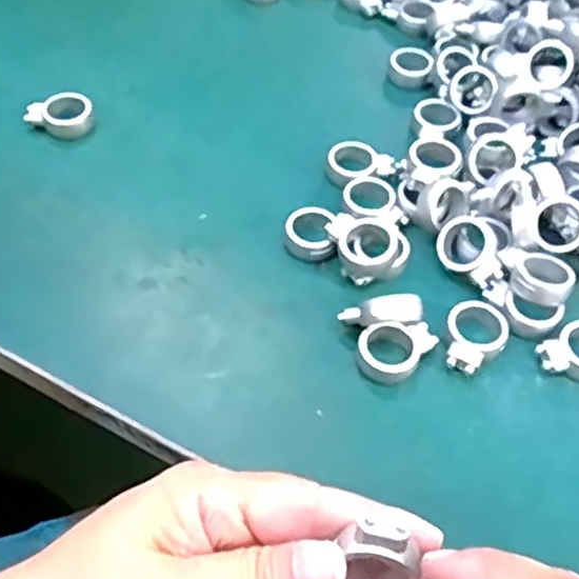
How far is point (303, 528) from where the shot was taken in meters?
0.22

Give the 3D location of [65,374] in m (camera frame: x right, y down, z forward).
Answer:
(-0.094, 0.036, 0.313)

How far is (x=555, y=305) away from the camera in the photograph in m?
0.32

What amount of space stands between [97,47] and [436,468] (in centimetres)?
32.3

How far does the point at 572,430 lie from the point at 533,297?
0.06m

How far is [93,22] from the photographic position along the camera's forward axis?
47.1cm

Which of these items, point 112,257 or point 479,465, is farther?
point 112,257

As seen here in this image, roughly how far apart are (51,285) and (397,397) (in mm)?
160

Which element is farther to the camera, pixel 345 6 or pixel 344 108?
pixel 345 6

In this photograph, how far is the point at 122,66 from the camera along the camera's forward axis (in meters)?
0.44

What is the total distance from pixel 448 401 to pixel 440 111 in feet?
0.57

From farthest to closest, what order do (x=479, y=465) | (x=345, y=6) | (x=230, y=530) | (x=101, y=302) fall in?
1. (x=345, y=6)
2. (x=101, y=302)
3. (x=479, y=465)
4. (x=230, y=530)

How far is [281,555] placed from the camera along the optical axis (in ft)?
0.70

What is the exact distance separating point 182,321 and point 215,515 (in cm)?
12.1

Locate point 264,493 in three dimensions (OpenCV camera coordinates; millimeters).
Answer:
(-7, 61, 221)

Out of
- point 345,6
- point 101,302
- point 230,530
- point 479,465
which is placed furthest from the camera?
point 345,6

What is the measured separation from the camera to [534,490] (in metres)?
0.28

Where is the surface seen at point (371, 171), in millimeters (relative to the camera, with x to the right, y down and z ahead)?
(41, -59, 374)

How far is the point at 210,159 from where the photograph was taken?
0.40 metres

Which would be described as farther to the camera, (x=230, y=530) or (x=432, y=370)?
(x=432, y=370)

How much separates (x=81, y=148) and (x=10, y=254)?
7.6 centimetres

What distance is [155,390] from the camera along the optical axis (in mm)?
307

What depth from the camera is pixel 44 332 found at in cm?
32.0
